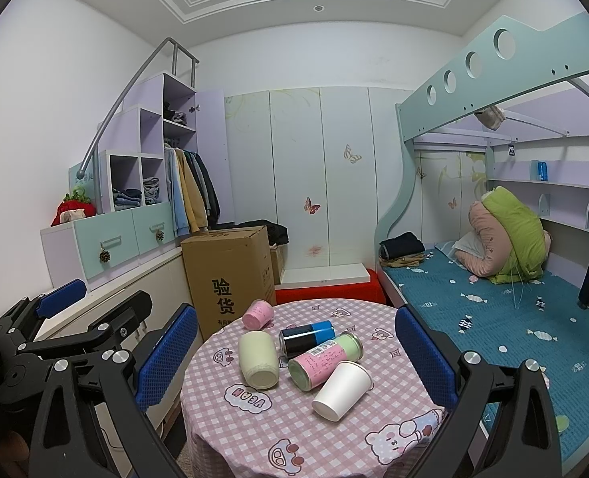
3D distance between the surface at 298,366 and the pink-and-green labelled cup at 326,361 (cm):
5
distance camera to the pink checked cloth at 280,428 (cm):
30
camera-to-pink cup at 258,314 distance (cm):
60
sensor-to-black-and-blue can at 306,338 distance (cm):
47
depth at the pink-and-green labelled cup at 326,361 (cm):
39
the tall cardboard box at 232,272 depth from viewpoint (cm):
128
